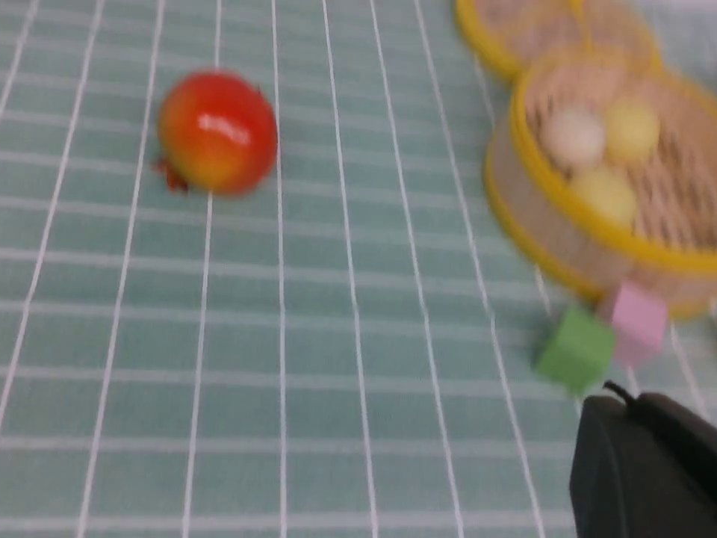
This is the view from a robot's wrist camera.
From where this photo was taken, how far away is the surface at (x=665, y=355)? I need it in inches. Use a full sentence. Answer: The camera's distance to the surface at (x=665, y=355) comes out to 18.4 inches.
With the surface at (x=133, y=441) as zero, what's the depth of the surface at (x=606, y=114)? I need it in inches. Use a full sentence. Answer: Relative to the surface at (x=133, y=441), the surface at (x=606, y=114) is further back by 7.5 inches.
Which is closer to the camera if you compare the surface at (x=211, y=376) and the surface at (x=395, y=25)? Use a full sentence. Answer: Comparing the surface at (x=211, y=376) with the surface at (x=395, y=25), the nearer to the camera is the surface at (x=211, y=376).
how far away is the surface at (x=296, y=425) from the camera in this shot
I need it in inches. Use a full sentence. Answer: From the lens, the surface at (x=296, y=425) is about 14.6 inches away.
